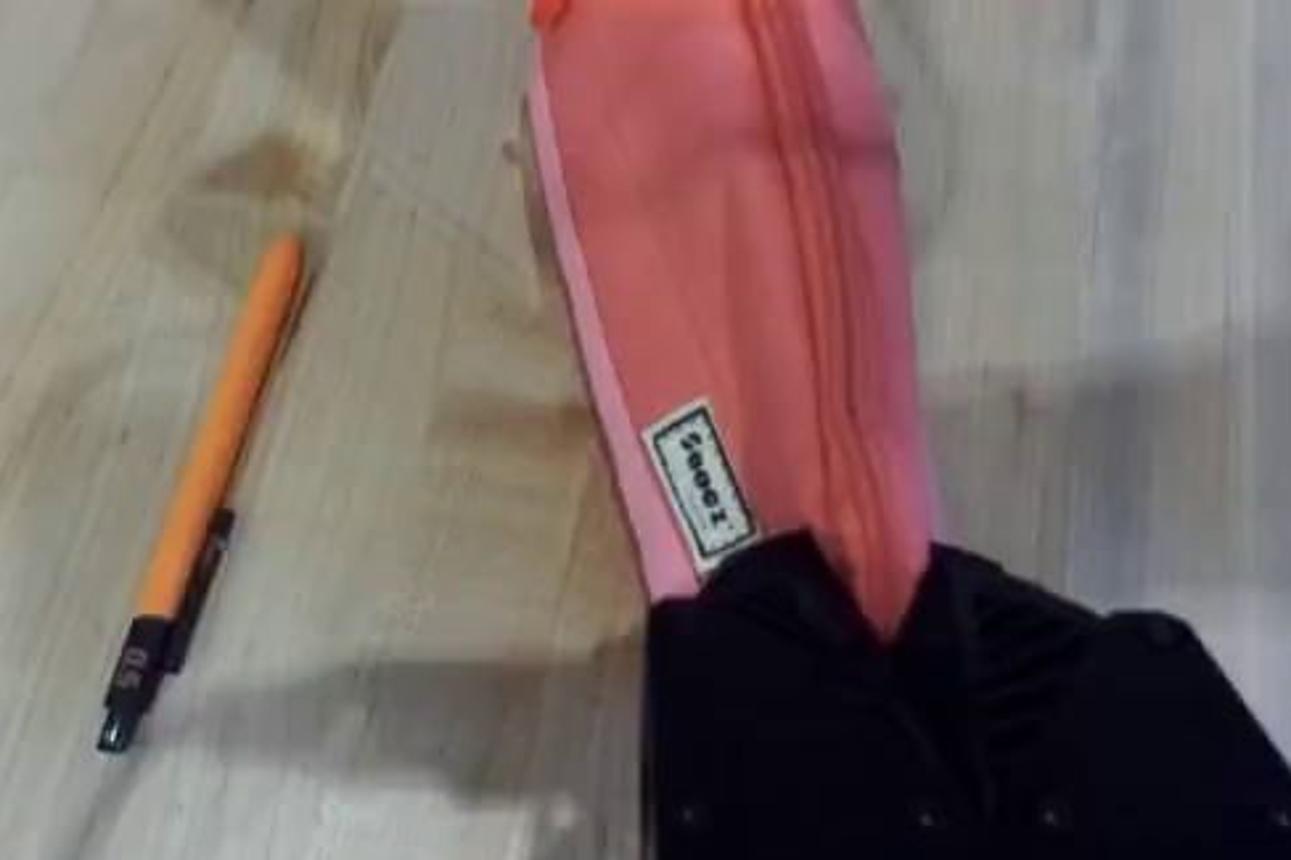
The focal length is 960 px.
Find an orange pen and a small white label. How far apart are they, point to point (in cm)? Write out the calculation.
Orange pen: at (191, 546), depth ≈ 24.5 cm
Small white label: at (686, 445), depth ≈ 22.5 cm
Offset across the image ≈ 12.7 cm
Depth offset = 24.5 − 22.5 = 2.0 cm
Straight-line distance = √(offset across the image² + depth offset²) = √(12.7² + 2.0²) = 12.9 cm
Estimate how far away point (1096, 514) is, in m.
0.276
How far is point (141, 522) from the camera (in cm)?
25.4
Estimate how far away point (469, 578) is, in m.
0.256
